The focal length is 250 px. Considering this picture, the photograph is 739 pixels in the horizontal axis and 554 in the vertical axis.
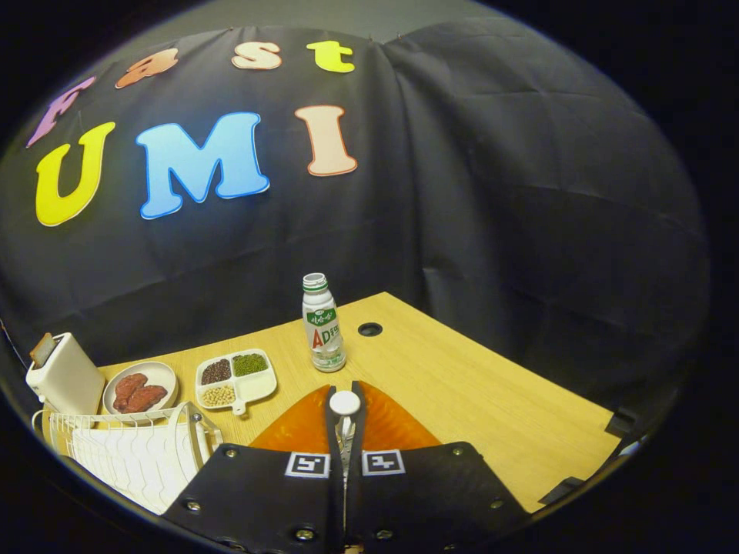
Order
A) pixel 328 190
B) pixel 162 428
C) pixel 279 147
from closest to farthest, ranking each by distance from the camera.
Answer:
pixel 162 428 → pixel 279 147 → pixel 328 190

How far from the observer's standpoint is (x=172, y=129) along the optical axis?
0.396 m

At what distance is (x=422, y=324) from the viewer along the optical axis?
1.936 ft

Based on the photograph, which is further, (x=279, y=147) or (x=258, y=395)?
(x=279, y=147)

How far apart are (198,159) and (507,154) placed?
85.5cm

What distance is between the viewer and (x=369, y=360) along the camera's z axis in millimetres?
468

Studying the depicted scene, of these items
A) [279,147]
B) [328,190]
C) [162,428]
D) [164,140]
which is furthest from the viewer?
[328,190]

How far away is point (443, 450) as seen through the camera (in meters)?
0.065

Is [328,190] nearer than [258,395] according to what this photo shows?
No

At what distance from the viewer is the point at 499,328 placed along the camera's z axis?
29.92 inches

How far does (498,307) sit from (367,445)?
2.613 feet

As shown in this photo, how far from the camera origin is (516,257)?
657 mm

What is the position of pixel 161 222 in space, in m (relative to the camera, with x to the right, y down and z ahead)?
(-0.514, -0.166, 0.459)

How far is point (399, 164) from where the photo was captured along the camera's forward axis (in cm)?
82.3

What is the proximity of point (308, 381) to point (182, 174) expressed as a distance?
2.111 feet

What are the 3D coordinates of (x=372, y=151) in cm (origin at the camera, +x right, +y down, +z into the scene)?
(2.2, -50.2, 77.7)

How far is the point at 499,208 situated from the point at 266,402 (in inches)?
31.33

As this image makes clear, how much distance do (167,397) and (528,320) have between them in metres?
0.941

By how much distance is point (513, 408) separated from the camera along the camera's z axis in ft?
0.969

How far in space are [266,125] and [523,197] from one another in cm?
76.5

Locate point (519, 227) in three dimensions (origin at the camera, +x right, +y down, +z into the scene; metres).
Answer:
(0.434, -0.166, 0.620)

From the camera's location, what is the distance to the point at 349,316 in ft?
2.160

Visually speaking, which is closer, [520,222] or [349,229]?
[520,222]
